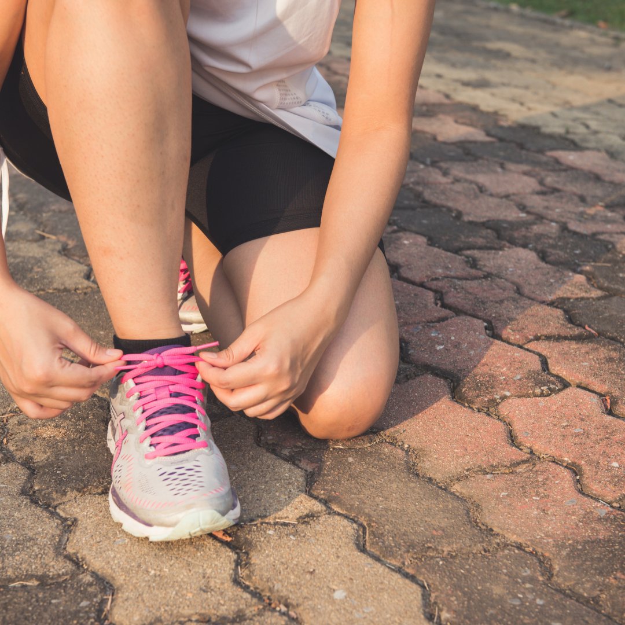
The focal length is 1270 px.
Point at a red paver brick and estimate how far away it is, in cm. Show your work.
Pixel: (506, 310)
Endpoints: (427, 282), (591, 335)
Apparent span = sqrt((591 - 427)**2 + (335 - 282)**2) = 172 px
Physical span ~ 18.8 cm
Distance from the camera = focal length * physical span / apparent span = 1270 * 18.8 / 172 = 138.8 cm
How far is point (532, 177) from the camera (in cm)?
188.5
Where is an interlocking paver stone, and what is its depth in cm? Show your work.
Pixel: (397, 506)
Endpoints: (323, 461), (478, 552)
Apparent span = sqrt((478 - 323)**2 + (552 - 461)**2) = 180 px
Physical span ~ 14.7 cm
Distance from the camera = focal length * physical span / apparent span = 1270 * 14.7 / 180 = 103.7 cm
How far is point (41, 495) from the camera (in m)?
1.044
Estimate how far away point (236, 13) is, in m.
1.161
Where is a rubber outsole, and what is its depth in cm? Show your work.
Pixel: (182, 525)
Endpoints: (116, 522), (237, 519)
Apparent span = sqrt((237 - 116)**2 + (522 - 519)**2) = 121 px
Physical span ~ 9.1 cm
Distance from the camera = focal length * physical span / apparent span = 1270 * 9.1 / 121 = 95.5 cm
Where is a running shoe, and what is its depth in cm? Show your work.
Pixel: (165, 450)
Endpoints: (150, 350), (179, 538)
Apparent span = sqrt((179 - 150)**2 + (538 - 350)**2) = 190 px
Physical span ~ 14.9 cm
Distance from the camera = focal length * physical span / apparent span = 1270 * 14.9 / 190 = 99.6 cm
